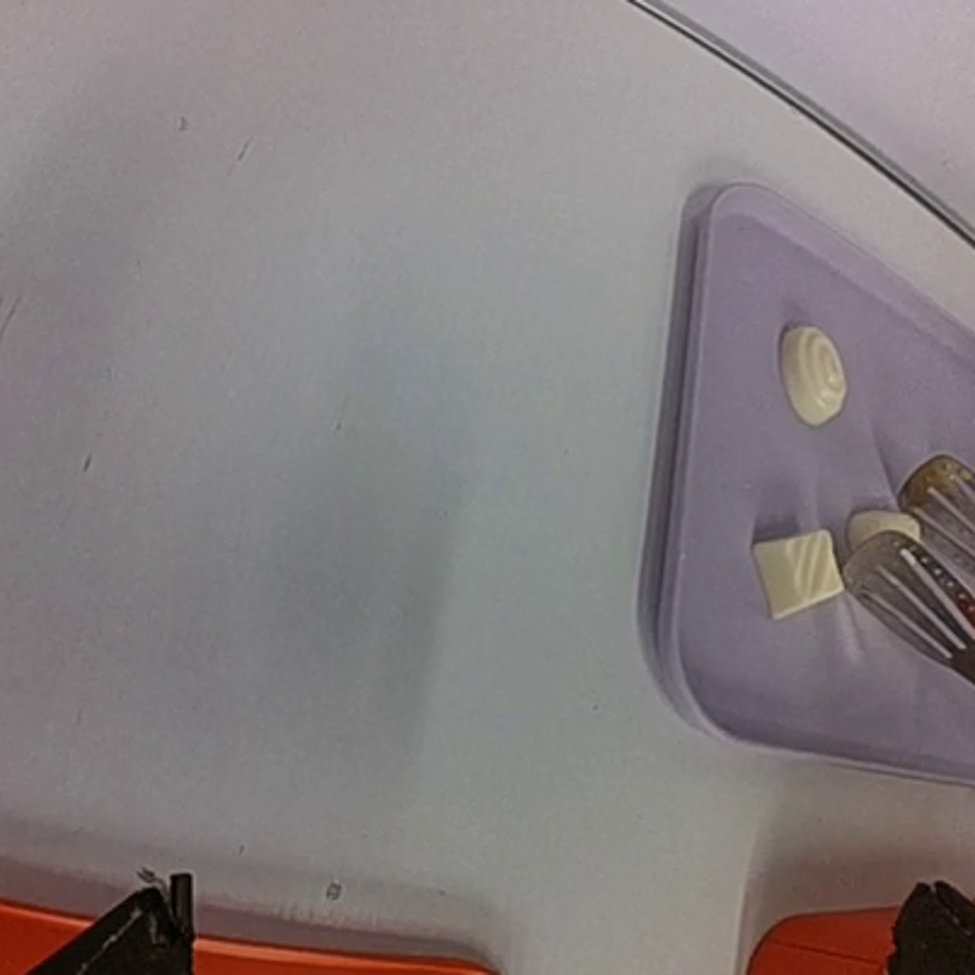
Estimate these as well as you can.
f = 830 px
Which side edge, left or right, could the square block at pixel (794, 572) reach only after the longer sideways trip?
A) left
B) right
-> A)
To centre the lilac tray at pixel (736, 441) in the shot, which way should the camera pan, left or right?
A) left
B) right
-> B)
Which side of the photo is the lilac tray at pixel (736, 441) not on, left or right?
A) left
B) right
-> A)
